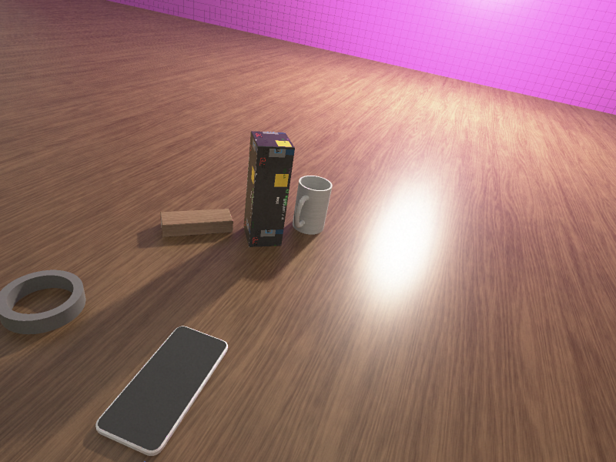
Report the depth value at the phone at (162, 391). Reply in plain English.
459 mm or so.
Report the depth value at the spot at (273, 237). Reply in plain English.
735 mm or so.
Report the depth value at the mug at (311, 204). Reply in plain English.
763 mm or so.
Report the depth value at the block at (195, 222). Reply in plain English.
726 mm or so.
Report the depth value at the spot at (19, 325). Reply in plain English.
497 mm or so.
